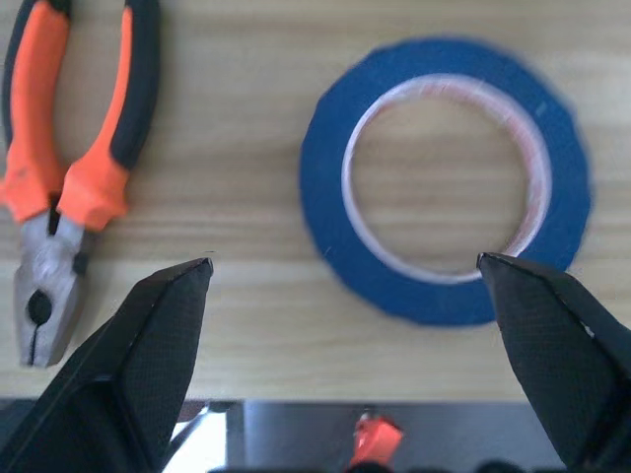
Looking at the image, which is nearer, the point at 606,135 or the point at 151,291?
the point at 151,291

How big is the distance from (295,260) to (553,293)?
3.94 inches

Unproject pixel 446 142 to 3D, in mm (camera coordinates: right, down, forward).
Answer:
(58, -40, 165)

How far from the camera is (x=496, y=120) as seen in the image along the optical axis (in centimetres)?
16.7

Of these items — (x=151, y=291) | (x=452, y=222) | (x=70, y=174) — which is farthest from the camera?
(x=452, y=222)

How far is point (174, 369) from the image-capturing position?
0.247 ft

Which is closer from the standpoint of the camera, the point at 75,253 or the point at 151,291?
the point at 151,291

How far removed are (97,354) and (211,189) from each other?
0.10 m

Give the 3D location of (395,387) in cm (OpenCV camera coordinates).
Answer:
(3.5, 6.2, 15.7)

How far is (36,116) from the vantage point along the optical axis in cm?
14.7

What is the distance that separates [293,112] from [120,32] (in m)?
0.08

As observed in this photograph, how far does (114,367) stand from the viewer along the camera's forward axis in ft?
0.20

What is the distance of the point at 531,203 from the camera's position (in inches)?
6.46

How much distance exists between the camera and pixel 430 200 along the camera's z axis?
16.3 centimetres

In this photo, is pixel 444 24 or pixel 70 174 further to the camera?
pixel 444 24

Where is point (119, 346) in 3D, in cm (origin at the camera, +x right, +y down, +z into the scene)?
(-3.1, 1.8, 6.3)

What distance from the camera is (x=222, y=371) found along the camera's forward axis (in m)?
0.16

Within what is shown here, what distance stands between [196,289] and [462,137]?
13.1 cm

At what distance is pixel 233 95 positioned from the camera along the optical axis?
0.530 feet

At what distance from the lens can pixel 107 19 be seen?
0.16 meters

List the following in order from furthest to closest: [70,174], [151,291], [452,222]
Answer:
[452,222] > [70,174] > [151,291]

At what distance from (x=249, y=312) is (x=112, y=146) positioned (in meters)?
0.08

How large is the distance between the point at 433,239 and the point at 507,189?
0.04 meters
